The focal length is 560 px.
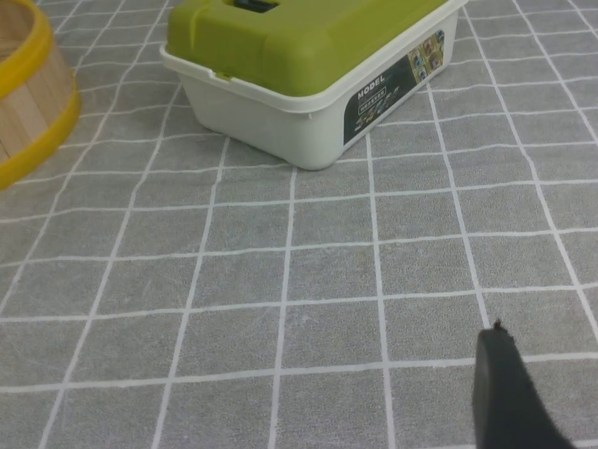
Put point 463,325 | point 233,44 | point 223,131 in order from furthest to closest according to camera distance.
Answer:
1. point 223,131
2. point 233,44
3. point 463,325

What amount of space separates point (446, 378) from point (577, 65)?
0.303 m

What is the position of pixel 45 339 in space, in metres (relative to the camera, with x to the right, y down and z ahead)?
(-0.130, 0.060, 0.305)

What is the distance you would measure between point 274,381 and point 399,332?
0.062m

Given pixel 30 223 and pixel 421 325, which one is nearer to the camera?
pixel 421 325

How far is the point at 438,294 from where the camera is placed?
0.276 meters

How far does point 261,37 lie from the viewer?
12.66 inches

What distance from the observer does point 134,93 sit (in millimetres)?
512

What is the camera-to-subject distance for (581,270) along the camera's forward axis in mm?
271

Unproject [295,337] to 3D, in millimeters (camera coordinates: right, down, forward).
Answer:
(-2, 55, 274)

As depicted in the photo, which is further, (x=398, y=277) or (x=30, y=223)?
(x=30, y=223)

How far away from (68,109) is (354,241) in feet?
0.905

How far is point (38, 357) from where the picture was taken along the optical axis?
297 millimetres

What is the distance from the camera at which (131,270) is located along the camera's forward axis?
333mm

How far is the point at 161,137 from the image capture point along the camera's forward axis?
44.4cm

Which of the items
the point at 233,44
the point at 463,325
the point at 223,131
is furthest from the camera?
the point at 223,131

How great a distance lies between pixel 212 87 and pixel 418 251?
177 mm

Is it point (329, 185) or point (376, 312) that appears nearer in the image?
point (376, 312)

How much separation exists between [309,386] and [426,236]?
0.108 m

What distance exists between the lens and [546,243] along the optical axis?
0.949ft

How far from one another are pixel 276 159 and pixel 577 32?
0.285 m

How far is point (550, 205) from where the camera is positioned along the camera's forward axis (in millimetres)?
310

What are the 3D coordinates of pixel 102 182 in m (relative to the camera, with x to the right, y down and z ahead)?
(-0.136, -0.029, 0.410)
